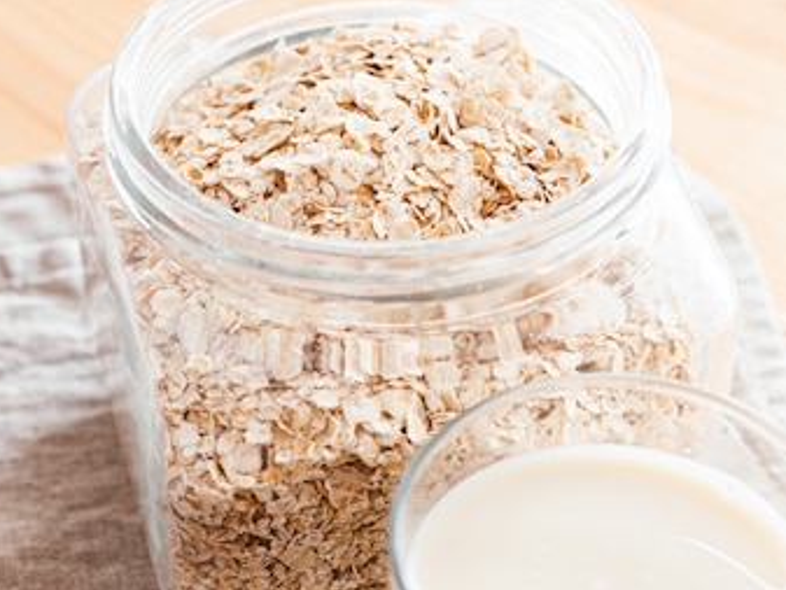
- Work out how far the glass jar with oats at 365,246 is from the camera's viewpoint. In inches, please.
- 21.9 inches
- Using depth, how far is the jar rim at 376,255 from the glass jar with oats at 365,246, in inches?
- 0.1 inches
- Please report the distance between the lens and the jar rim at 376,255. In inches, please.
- 21.9 inches
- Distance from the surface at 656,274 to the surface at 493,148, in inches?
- 1.6 inches
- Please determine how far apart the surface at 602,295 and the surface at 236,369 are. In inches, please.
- 2.9 inches
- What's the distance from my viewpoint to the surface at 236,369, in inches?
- 22.9 inches
